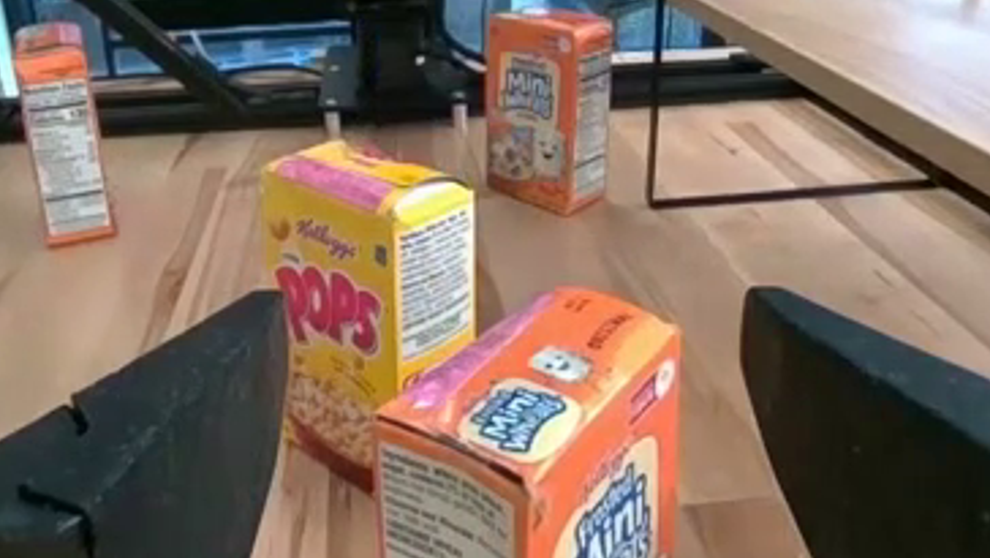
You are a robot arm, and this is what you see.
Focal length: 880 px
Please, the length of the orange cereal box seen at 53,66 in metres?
0.134
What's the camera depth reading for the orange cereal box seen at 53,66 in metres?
0.513
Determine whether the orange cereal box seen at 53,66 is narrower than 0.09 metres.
Yes.
